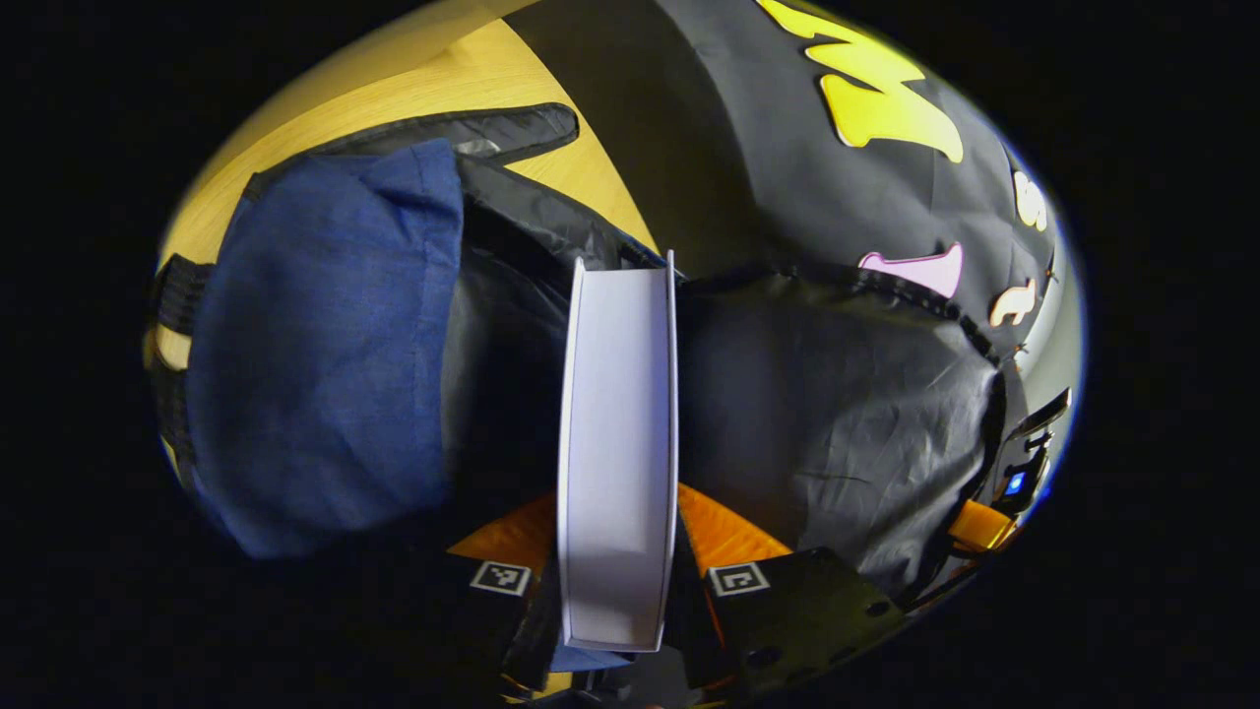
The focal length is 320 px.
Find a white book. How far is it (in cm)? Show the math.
Location: (618, 410)
Opposite edges: (559, 449), (677, 452)
Span in pixels = √((677 − 559)² + (452 − 449)²) = 118 px
True span ≈ 4.0 cm
Depth = focal length × true span / span in pixels = 320 × 4.0 / 118 = 10.8 cm
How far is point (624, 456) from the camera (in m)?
0.101
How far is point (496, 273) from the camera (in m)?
0.144
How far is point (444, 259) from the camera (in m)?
0.104
